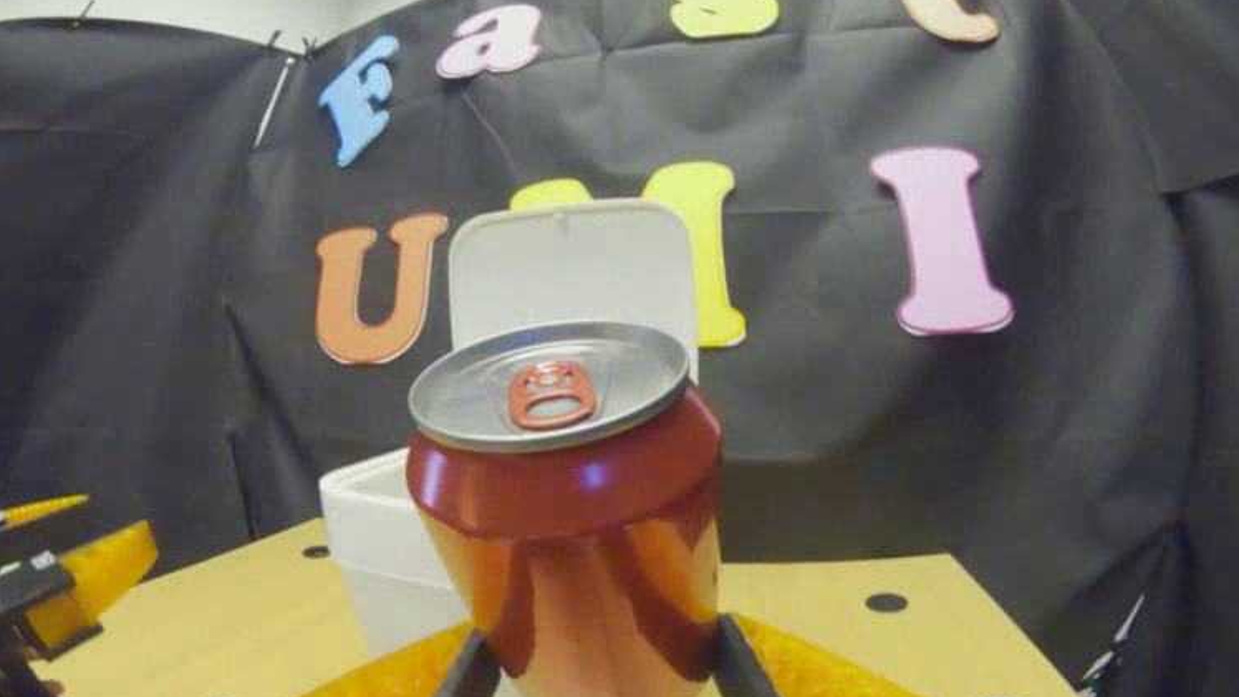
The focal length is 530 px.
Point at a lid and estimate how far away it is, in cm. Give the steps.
Location: (559, 384)
Endpoints: (412, 410), (688, 364)
Size in pixels = √((688 − 412)² + (410 − 364)²) = 280 px
Real size ≈ 5.0 cm
Distance from the camera = focal length × real size / size in pixels = 530 × 5.0 / 280 = 9.5 cm
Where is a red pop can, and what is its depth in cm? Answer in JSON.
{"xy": [565, 454], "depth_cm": 8.0}
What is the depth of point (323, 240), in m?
0.917
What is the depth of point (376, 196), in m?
0.890
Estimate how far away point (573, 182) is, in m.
0.754
